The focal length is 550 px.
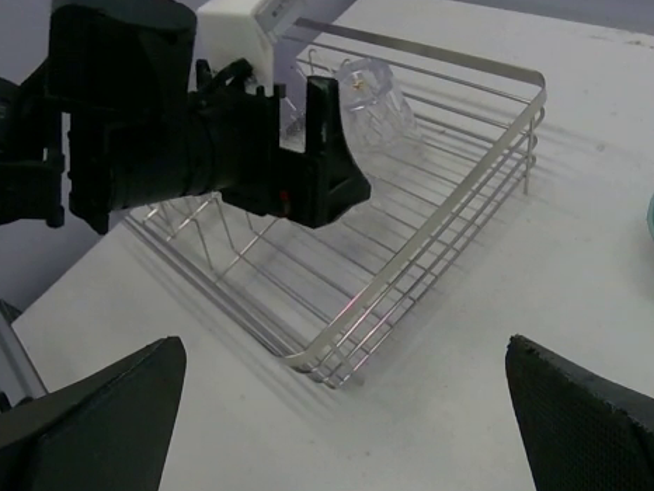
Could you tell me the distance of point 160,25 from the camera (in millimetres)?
276

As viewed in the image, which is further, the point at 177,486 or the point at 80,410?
the point at 177,486

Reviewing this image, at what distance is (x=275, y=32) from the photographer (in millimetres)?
345

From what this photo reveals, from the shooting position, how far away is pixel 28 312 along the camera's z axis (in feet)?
2.292

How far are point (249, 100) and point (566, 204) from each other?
0.295 metres

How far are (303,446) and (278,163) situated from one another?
229 millimetres

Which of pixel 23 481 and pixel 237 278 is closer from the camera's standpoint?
pixel 23 481

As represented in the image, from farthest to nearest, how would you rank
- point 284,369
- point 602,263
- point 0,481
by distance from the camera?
point 284,369 > point 602,263 > point 0,481

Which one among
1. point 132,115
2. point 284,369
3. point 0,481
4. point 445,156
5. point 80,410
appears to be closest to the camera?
point 0,481

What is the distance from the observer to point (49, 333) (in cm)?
65.8

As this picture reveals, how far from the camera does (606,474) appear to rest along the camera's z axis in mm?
87

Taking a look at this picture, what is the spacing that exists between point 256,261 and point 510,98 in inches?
12.55

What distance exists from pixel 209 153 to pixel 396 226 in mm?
250

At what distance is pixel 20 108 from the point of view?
0.952 feet

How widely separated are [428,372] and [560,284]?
0.422 feet

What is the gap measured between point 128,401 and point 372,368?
364 mm

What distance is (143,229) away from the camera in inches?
27.29

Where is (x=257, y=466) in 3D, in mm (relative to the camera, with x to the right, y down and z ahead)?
(-57, 182, 447)

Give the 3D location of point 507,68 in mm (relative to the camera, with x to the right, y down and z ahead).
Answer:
(147, -145, 451)

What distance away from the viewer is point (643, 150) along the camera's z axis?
482mm

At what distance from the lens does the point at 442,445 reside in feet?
1.309

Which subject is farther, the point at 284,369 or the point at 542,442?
the point at 284,369

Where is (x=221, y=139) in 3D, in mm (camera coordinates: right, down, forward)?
(-64, -64, 341)
